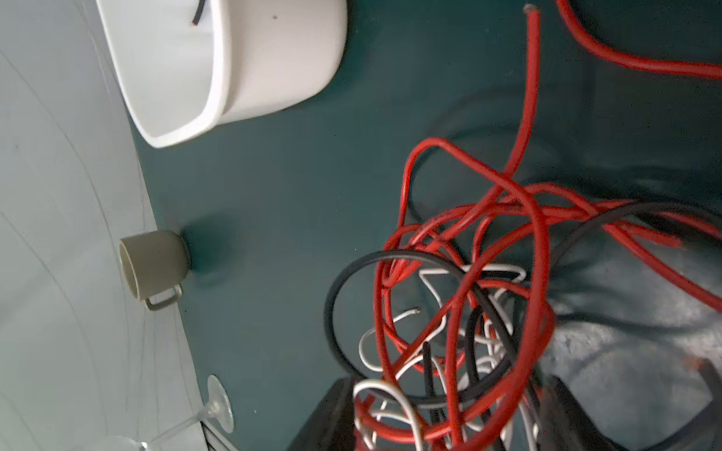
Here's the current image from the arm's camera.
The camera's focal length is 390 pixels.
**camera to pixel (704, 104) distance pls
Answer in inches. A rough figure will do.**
About 3 inches

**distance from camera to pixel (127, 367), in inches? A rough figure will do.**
About 25 inches

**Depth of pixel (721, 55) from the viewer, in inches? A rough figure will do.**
About 3 inches

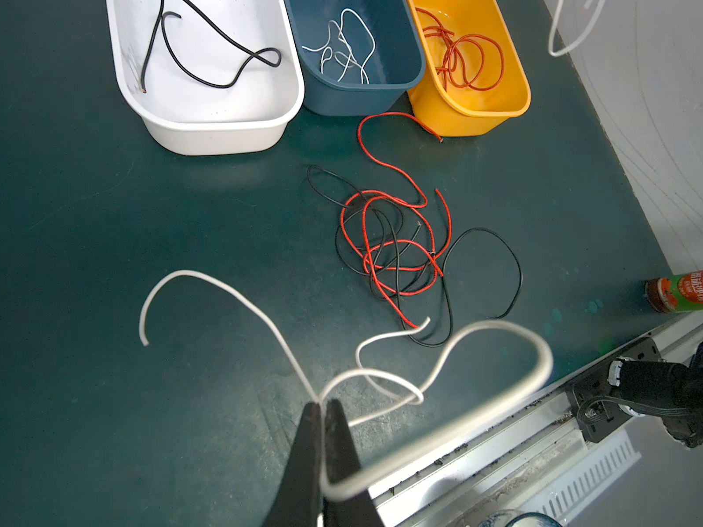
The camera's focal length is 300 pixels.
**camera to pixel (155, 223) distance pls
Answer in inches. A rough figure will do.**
About 10 inches

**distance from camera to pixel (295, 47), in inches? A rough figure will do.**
About 11 inches

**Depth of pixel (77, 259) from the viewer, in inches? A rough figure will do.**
About 9 inches

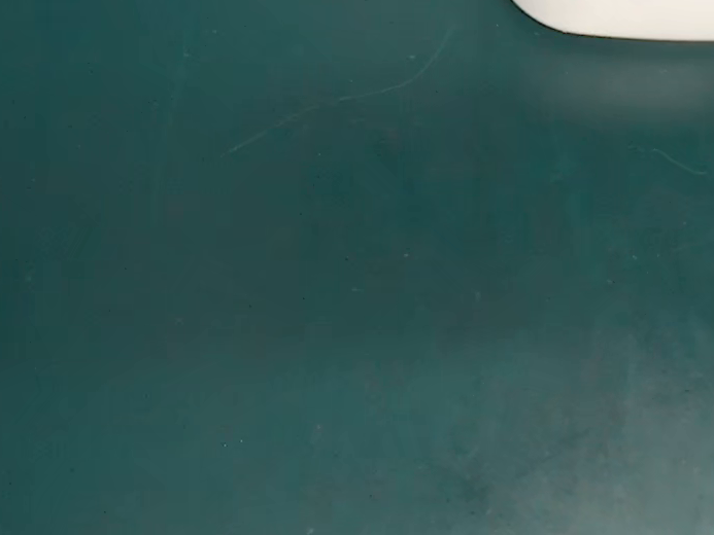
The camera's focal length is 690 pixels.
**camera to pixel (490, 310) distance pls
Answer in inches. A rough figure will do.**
About 11 inches

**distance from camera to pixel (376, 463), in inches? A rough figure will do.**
About 11 inches

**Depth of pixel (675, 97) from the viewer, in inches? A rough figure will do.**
About 11 inches

